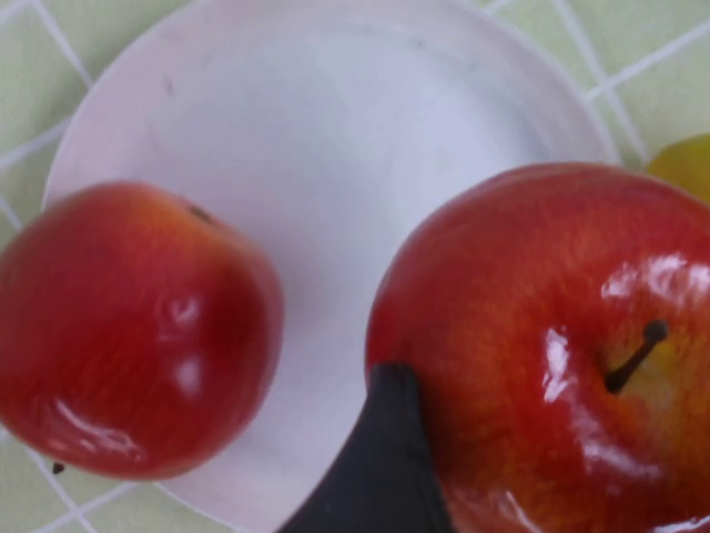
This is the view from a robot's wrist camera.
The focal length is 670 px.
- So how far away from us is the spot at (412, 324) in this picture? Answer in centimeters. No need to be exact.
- 11 cm
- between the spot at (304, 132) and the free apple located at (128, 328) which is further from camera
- the spot at (304, 132)
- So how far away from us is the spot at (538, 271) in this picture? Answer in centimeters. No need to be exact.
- 10 cm
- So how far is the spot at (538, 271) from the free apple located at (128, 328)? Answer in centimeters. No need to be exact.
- 10 cm
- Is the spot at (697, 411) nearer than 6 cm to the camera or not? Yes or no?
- no
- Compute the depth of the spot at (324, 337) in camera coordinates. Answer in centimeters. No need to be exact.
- 23 cm
